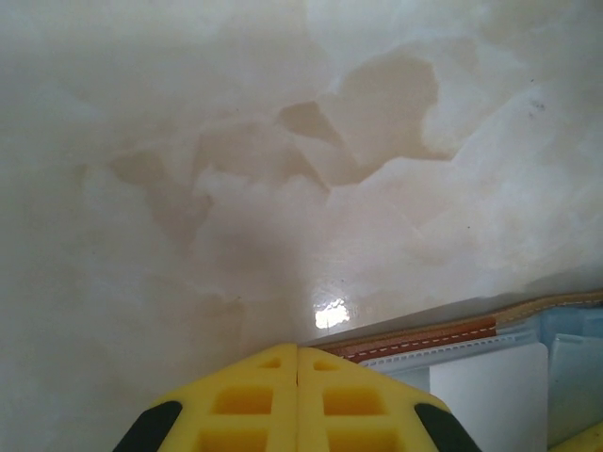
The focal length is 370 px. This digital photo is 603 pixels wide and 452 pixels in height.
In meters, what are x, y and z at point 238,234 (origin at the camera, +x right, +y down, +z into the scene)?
(-0.013, 0.001, 0.083)

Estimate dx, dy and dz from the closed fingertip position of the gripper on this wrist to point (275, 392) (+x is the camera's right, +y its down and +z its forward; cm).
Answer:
(-0.4, -0.4, -2.6)

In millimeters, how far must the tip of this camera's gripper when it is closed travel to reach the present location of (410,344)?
30

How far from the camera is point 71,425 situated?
0.268ft

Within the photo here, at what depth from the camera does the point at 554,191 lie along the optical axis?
107mm

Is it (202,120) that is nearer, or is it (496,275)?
(202,120)

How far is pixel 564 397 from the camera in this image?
0.111 metres

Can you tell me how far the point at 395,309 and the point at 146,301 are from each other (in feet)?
0.207

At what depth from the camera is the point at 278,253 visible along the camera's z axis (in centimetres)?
8.7

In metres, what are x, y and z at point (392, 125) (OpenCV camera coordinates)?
(0.023, -0.025, 0.088)

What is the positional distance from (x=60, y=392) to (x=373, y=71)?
0.099 m

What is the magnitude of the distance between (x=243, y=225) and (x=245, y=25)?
0.041 meters

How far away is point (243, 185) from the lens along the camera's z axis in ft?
0.267

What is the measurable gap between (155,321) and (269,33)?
0.067m

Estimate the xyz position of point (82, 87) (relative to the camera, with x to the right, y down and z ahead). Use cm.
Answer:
(-4.0, -2.7, 6.9)

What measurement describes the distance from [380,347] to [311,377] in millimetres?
31

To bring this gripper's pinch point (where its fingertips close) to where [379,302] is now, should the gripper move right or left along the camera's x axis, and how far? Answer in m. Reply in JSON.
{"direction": "right", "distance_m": 0.021}

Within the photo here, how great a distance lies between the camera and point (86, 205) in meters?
0.073

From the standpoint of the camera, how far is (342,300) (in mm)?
95

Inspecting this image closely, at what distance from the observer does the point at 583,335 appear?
11.0cm

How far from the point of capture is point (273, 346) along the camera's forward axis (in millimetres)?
92

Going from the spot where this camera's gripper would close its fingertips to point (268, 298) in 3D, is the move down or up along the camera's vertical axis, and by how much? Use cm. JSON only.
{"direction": "up", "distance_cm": 1.8}

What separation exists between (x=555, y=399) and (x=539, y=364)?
0.015 metres

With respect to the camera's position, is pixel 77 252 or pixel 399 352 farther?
pixel 399 352
